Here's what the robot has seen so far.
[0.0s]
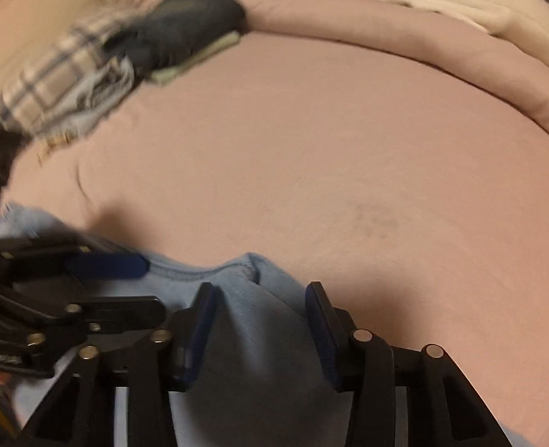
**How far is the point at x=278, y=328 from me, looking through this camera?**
11.1 cm

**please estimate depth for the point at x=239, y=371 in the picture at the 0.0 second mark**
10.4 cm

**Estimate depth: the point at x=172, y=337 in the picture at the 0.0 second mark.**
7.2 cm

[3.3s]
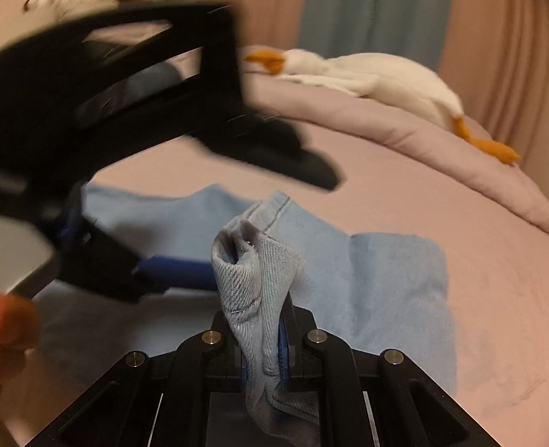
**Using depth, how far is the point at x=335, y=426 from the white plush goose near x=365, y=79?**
74.0 cm

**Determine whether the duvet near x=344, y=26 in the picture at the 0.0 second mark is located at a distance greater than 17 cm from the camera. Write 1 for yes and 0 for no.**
1

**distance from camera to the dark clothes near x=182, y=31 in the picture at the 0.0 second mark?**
28.1 cm

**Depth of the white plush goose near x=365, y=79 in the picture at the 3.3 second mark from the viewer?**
58.5 cm

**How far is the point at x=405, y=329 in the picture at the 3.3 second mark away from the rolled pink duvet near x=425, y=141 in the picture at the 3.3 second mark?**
48.4 cm

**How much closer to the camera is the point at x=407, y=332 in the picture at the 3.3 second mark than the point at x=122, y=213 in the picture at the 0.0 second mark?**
4.6 cm

